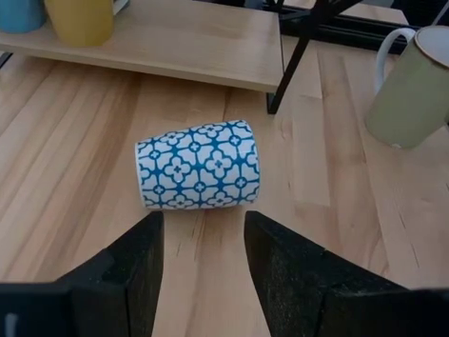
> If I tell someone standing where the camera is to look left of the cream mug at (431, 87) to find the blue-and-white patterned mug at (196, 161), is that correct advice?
yes
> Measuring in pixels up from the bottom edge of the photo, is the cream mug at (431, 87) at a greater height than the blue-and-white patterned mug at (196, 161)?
yes
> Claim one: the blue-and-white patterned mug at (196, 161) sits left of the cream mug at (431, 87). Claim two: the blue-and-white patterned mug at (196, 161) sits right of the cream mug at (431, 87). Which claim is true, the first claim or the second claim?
the first claim
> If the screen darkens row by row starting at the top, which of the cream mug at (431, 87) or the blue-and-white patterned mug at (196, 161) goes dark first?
the cream mug
